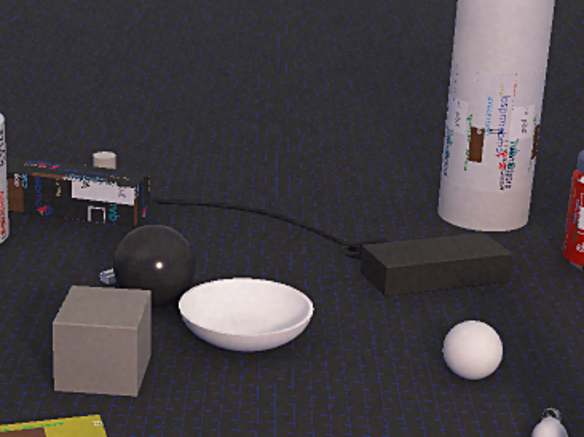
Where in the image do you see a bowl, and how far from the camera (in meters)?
[246,313], 0.995 meters

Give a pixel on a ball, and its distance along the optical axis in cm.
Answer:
(473, 350), 89.7 cm

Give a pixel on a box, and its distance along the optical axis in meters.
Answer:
(77, 192), 1.173 meters

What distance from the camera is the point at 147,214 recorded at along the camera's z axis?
1206 mm

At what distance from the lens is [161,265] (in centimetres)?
97.4

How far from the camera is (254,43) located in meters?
1.902

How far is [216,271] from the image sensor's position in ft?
3.554

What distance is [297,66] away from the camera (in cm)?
178.2
